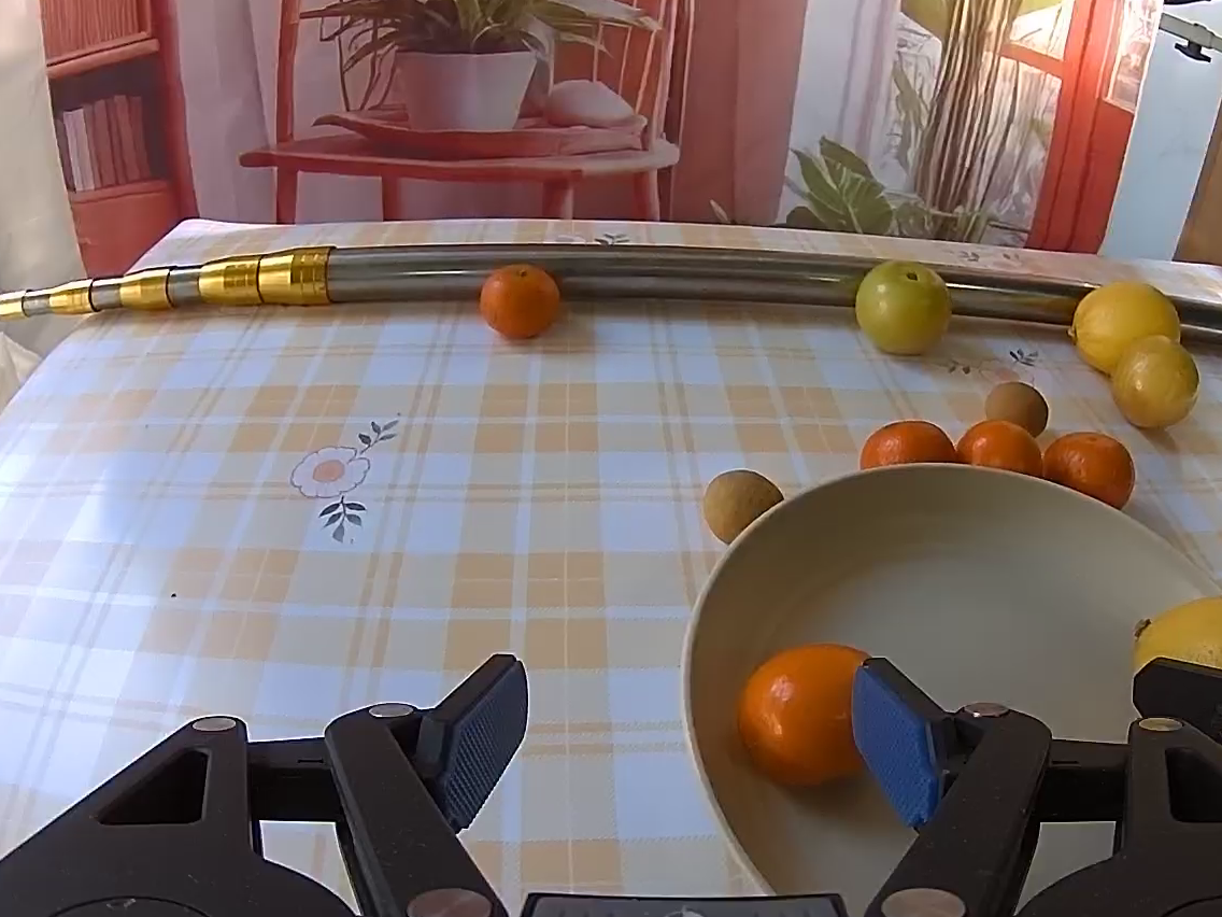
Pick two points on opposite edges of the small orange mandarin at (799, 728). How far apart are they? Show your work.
Actual size ≈ 3.6 cm
Edges: (797, 788), (804, 645)
Apparent size = √((804 − 797)² + (788 − 645)²) = 143 px
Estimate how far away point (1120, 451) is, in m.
0.291
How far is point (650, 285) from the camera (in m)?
0.402
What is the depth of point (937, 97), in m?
0.731
